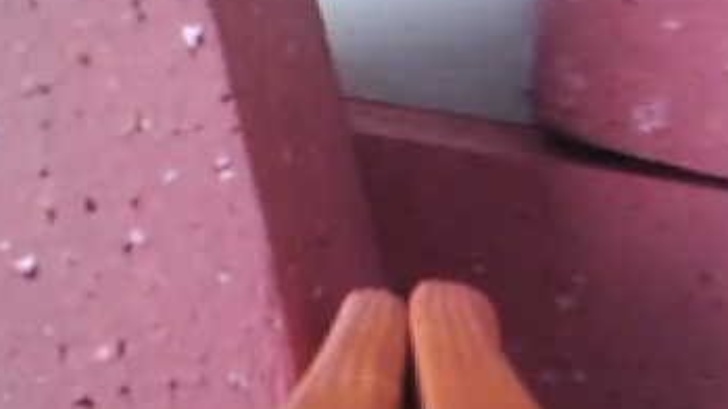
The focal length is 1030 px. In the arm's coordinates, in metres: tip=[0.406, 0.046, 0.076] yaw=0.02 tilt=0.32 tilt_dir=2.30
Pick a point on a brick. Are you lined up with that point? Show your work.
Brick: at (49, 276)
Spot straight below the gripper: (470, 258)
Gap right in the image ~ -0.042 m
Gap up in the image ~ 0.009 m
Image right, in the arm's axes = (cos(yaw), sin(yaw)) = (cos(0.02), sin(0.02)) = (1.000, 0.020)
Image up, in the arm's axes = (-sin(yaw), cos(yaw)) = (-0.020, 1.000)
Move = gap right * image right + gap up * image up = -0.042 * (1.000, 0.020) + 0.009 * (-0.020, 1.000) = (-0.042, 0.008) m
Target = tip + move = (0.406, 0.046) + (-0.042, 0.008) = (0.364, 0.054) m
Distance to move = sqrt((-0.042)**2 + 0.008**2) = 0.043 m
Lined up (within 0.02 m)? 0.043 >= 0.02, so no
